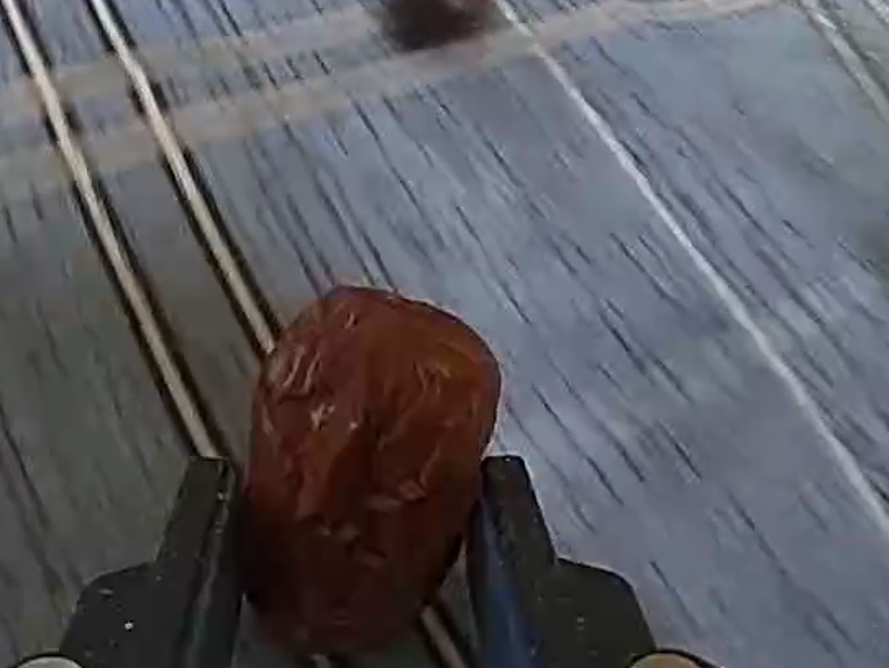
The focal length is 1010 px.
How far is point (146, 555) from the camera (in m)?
0.13
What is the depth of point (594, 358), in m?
0.15
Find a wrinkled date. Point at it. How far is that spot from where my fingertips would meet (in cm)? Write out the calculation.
Where the fingertips would meet: pixel (355, 485), depth ≈ 13.1 cm
Wrinkled date: pixel (374, 409), depth ≈ 10.8 cm
Forward = object depth − fingertip depth = 10.8 − 13.1 = -2.3 cm
Right of the fingertips ≈ 0.2 cm
Down from the fingertips ≈ -1.4 cm
Distance = √(forward² + right² + down²) = √((-2.3)² + 0.2² + (-1.4)²) = 2.7 cm
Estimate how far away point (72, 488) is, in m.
0.13
